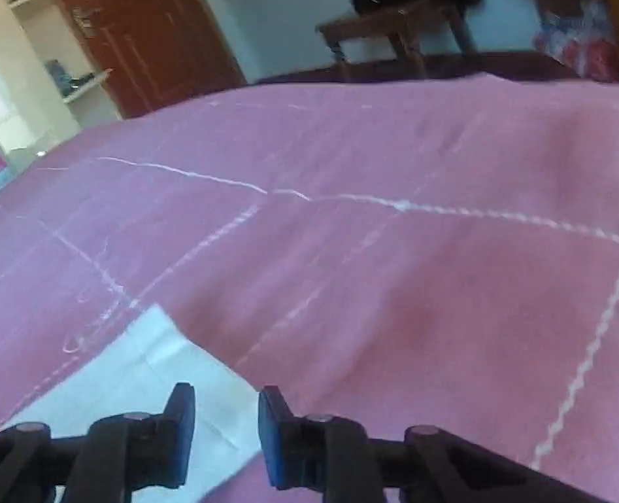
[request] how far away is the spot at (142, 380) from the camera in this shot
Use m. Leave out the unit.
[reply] 0.249
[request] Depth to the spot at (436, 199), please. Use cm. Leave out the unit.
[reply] 28.5
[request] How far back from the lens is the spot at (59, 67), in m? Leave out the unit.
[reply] 2.021
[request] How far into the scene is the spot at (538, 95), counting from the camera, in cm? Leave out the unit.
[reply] 34.1
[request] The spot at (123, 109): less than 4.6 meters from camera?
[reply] Yes
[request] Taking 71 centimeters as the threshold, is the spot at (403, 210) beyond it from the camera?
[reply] No
